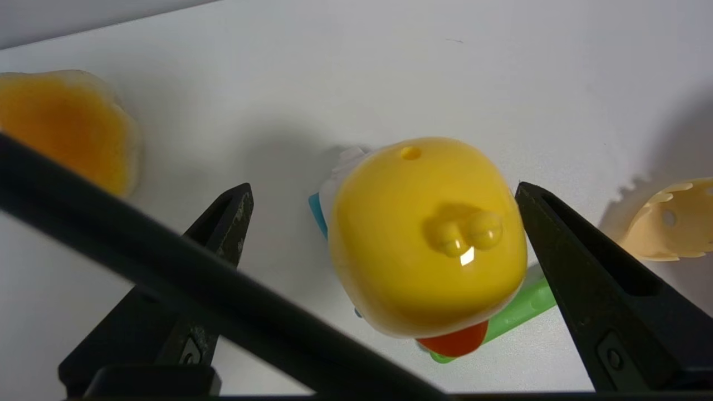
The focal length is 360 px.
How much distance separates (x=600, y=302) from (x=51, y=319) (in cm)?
23.8

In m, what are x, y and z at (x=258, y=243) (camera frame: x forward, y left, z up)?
(0.191, 0.052, -0.022)

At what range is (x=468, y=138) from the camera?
20.0cm

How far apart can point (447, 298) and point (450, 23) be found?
0.18m

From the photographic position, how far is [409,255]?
0.242 feet

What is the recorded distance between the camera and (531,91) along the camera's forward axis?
0.670 feet

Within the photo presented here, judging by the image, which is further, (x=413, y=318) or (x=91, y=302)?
(x=91, y=302)

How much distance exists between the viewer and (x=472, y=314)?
7.9 centimetres

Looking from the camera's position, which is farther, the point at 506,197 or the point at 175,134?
the point at 175,134

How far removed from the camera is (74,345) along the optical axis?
182 mm

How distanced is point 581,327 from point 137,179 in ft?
0.67

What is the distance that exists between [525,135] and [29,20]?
0.28m

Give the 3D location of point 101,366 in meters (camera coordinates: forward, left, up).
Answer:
(0.061, 0.043, -0.028)

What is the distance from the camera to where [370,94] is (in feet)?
0.66

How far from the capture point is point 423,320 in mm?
80

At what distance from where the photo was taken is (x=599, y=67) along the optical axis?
0.21m

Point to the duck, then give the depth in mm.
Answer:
(426, 236), 72 mm
